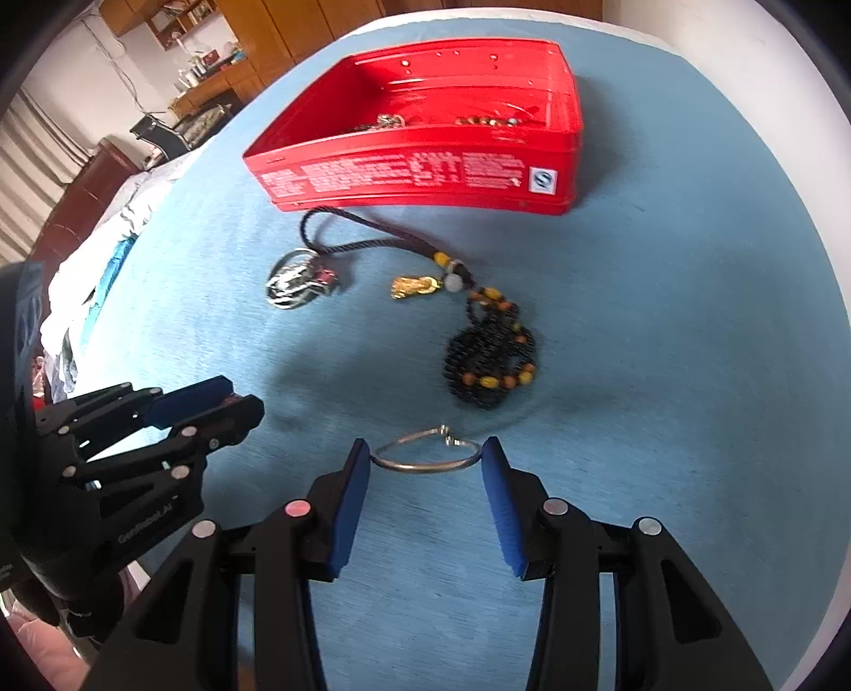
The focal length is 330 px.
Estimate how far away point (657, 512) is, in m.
0.120
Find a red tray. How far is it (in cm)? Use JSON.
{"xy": [435, 159], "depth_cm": 17.1}
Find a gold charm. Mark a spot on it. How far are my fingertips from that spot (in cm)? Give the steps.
Where the fingertips would meet: at (428, 453), depth: about 12.9 cm
Gold charm: at (406, 286), depth: about 18.8 cm
Forward = object depth - fingertip depth = 18.8 - 12.9 = 5.9 cm
Right of the fingertips: about -1.3 cm
Down from the fingertips: about -8.1 cm
Distance = sqrt(forward^2 + right^2 + down^2) = sqrt(5.9^2 + (-1.3)^2 + (-8.1)^2) = 10.1 cm
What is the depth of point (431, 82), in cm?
27.9
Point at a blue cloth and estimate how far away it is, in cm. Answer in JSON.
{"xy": [684, 308], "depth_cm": 15.1}
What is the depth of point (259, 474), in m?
0.167
